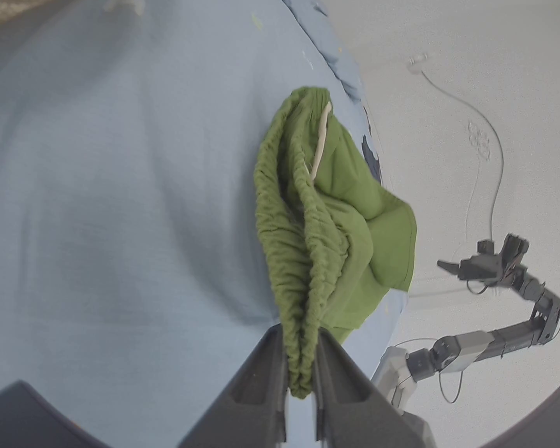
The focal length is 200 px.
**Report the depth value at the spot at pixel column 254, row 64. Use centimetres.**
19.9 centimetres

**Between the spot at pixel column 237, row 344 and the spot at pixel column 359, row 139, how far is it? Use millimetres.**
712 millimetres

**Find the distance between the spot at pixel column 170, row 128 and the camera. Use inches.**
4.3 inches

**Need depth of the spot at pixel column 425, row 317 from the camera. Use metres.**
0.724 metres

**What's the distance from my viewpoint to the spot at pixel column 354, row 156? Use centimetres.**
21.6 centimetres

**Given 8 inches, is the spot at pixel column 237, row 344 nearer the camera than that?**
yes

